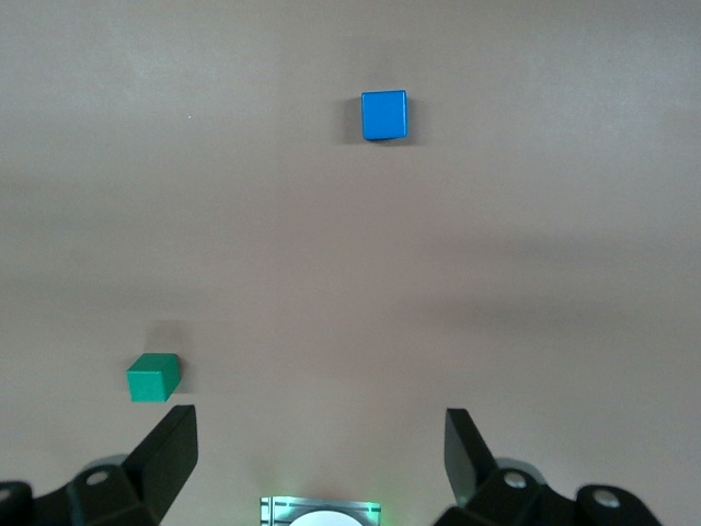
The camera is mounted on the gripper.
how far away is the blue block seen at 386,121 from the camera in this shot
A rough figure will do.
47 centimetres from the camera.
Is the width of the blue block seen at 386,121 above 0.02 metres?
yes
